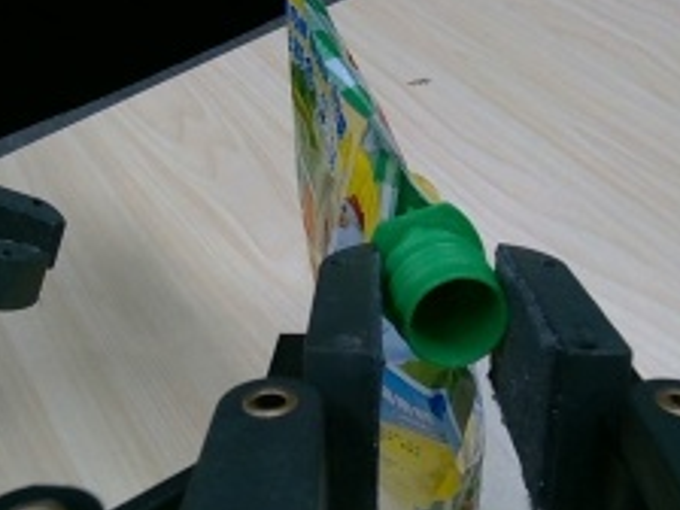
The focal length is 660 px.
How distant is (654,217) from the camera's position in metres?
0.337

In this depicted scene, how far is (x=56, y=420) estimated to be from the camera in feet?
0.970

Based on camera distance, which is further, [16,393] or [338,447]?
[16,393]

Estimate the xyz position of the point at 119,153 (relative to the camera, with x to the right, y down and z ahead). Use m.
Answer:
(-0.130, -0.061, 0.401)

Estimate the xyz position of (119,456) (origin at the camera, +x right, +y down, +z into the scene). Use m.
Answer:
(-0.092, 0.085, 0.283)

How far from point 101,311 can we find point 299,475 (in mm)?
294

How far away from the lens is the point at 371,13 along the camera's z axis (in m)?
0.468

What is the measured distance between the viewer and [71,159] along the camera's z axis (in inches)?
15.76

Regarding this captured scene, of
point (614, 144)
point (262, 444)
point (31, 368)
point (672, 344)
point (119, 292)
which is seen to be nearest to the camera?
point (262, 444)

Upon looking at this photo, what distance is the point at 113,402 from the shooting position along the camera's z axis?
299mm

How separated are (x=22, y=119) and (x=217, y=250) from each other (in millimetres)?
942

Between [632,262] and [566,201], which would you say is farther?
[566,201]

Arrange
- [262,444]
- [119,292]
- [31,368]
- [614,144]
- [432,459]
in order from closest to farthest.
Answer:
[262,444], [432,459], [31,368], [119,292], [614,144]

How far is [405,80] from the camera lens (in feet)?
1.380

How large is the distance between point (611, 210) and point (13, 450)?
1.008ft

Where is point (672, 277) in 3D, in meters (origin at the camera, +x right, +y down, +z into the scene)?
(0.163, 0.011, 0.313)

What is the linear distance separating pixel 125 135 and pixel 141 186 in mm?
47

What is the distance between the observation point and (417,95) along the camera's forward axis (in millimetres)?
410

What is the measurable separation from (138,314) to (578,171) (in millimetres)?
245

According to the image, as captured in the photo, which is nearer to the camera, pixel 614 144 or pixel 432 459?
pixel 432 459

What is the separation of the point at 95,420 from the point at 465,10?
356mm

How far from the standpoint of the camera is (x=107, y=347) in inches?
12.48

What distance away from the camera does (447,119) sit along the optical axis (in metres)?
0.395
